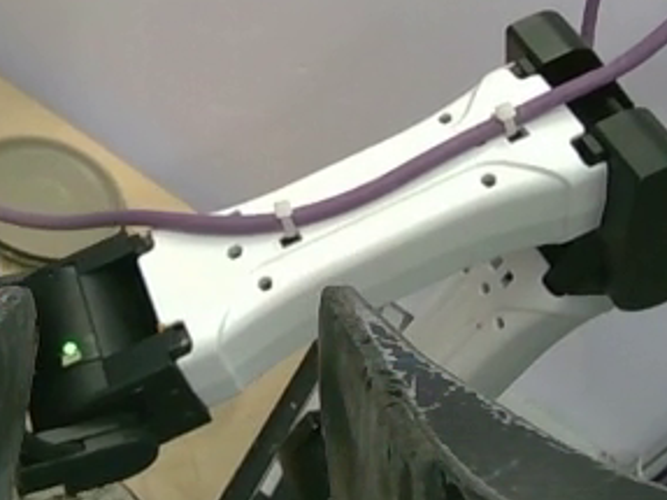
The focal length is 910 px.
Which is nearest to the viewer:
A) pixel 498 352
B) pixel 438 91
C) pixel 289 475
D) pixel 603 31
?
pixel 498 352

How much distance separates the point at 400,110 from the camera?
2.564ft

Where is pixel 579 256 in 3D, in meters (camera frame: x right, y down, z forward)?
(0.099, 0.002, 0.383)

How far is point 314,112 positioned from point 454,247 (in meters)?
0.472

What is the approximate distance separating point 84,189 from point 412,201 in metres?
0.517

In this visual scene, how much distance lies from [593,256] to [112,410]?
199mm

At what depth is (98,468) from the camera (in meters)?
0.328

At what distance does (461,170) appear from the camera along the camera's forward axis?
35.2 centimetres

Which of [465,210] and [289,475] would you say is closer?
[465,210]

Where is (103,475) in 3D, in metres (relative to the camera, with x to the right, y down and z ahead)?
(-0.084, 0.081, 0.330)

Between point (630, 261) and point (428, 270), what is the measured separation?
3.14 inches

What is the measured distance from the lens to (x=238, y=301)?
13.33 inches

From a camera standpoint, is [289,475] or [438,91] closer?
[289,475]

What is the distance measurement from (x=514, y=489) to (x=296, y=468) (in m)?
0.537

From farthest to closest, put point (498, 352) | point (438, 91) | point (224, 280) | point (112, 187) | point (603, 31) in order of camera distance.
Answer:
point (112, 187)
point (438, 91)
point (603, 31)
point (498, 352)
point (224, 280)

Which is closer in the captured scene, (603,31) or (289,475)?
(289,475)

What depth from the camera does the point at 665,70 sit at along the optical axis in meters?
0.684

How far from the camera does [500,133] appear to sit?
1.167 ft

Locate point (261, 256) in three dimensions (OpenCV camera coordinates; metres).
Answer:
(-0.028, 0.002, 0.347)

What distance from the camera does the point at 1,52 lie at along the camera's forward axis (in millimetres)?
896

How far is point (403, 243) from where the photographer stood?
0.345 metres

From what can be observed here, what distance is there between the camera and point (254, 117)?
0.830 meters

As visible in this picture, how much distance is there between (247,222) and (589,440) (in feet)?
2.037
